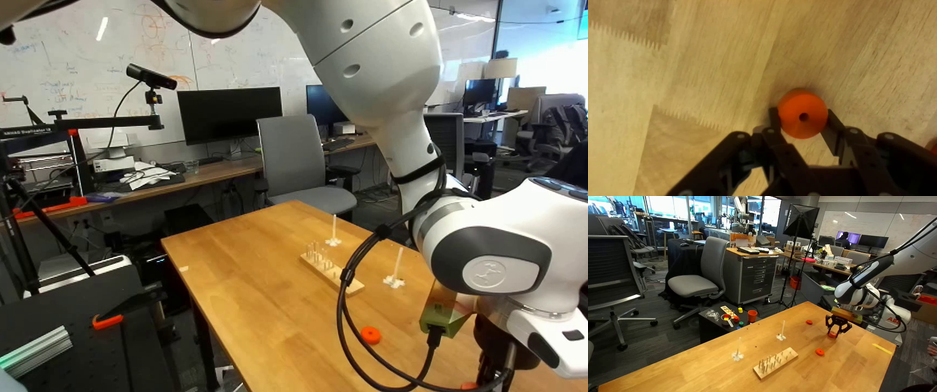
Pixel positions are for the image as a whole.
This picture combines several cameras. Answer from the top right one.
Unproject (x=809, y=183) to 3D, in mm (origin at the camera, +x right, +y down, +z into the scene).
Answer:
(17, 31, 75)

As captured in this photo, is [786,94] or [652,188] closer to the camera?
[786,94]

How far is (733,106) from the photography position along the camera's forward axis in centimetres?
16.7

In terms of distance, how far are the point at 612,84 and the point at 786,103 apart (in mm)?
139

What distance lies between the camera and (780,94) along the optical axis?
0.167 m

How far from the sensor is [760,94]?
166mm

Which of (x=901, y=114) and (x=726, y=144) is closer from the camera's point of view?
(x=726, y=144)

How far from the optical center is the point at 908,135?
180 millimetres

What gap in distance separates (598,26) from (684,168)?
0.131m

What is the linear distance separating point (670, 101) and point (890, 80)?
183 mm

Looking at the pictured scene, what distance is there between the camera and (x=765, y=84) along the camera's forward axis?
0.164 meters

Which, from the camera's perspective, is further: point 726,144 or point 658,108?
point 658,108

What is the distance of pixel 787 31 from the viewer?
155mm

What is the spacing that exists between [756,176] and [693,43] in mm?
128

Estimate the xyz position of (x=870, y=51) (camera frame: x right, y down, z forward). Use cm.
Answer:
(8.6, -3.8, 16.1)

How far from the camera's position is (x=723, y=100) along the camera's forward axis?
0.166 metres

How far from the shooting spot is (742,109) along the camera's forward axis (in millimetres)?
169
